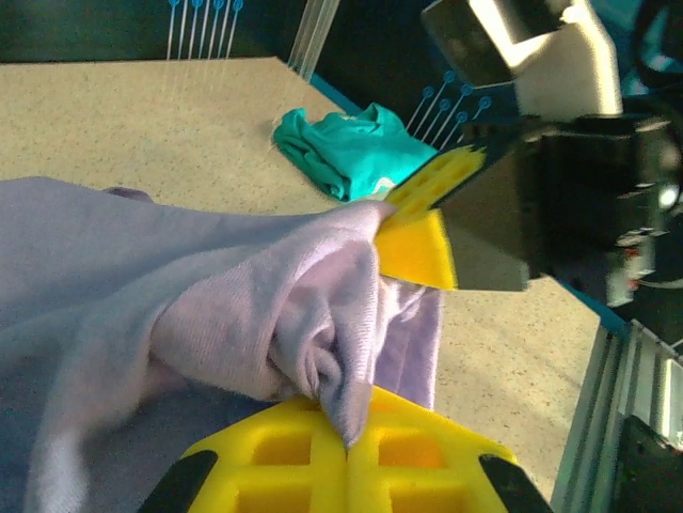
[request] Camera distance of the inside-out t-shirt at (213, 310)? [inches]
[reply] ~3.4 inches
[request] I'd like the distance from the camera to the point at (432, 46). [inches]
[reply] ~26.3 inches
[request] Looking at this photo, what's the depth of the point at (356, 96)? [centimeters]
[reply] ~78.4 centimeters
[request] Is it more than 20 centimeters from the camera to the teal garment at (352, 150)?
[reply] Yes
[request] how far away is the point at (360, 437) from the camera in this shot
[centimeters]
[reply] ~6.8 centimeters
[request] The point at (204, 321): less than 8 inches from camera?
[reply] Yes
